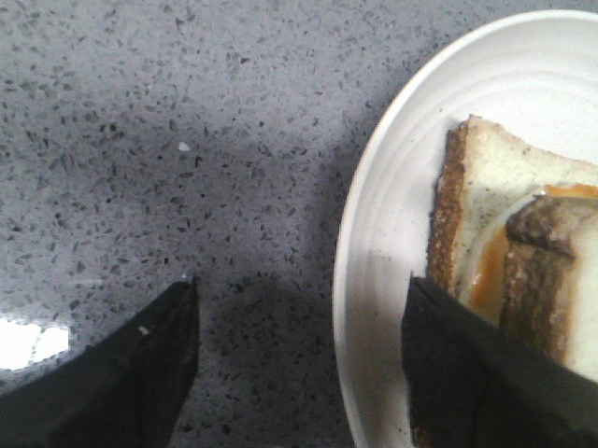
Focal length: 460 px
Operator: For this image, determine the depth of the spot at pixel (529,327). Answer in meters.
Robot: 0.113 m.
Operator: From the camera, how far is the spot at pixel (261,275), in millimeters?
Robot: 141 mm.
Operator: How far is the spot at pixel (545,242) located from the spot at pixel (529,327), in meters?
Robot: 0.022 m.
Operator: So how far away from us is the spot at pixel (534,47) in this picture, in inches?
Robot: 6.4 in.
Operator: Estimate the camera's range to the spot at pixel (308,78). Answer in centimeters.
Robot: 15.5 cm.
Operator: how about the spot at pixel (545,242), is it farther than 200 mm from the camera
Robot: No.
